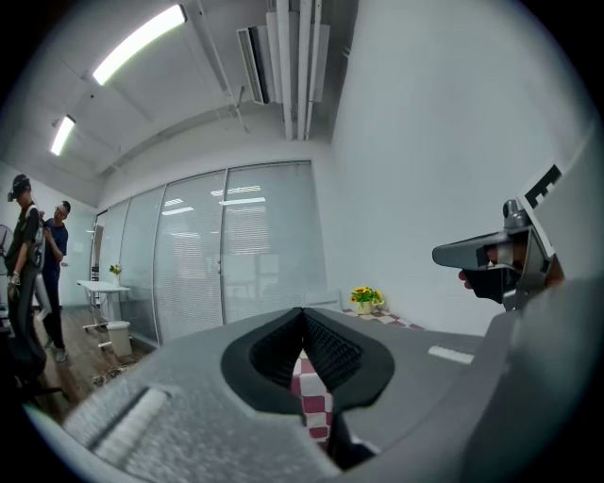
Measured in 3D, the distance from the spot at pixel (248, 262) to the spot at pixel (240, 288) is 0.9ft.
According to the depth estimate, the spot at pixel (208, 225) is 4.8ft from the camera.
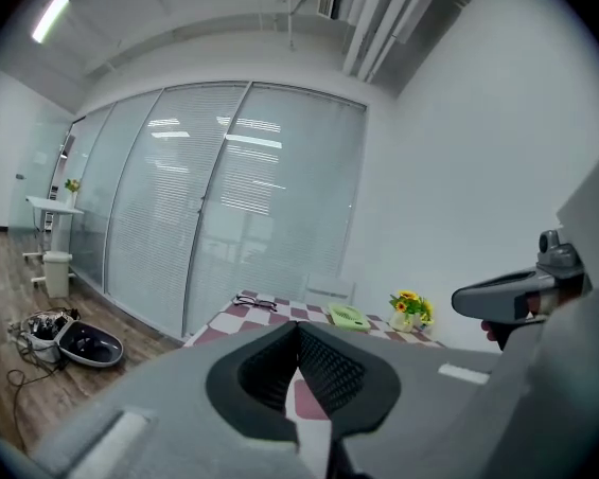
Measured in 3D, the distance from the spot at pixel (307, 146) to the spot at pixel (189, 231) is 3.6ft.
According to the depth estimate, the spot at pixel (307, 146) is 3.7ft from the camera.
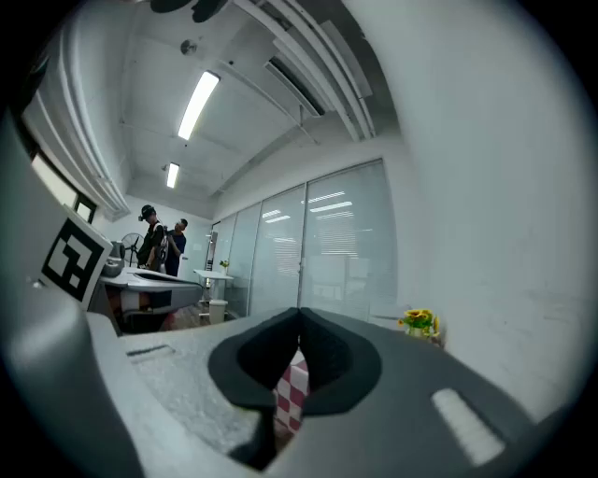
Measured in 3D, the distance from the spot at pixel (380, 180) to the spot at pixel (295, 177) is 4.3ft.
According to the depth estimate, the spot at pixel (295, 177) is 7.1ft from the camera.
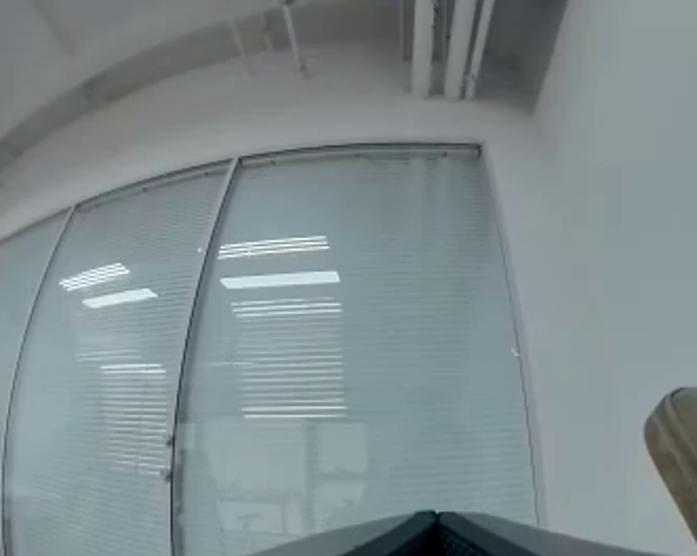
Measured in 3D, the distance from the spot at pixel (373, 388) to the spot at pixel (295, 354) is 0.9ft.
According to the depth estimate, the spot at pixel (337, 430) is 2.7ft from the camera.
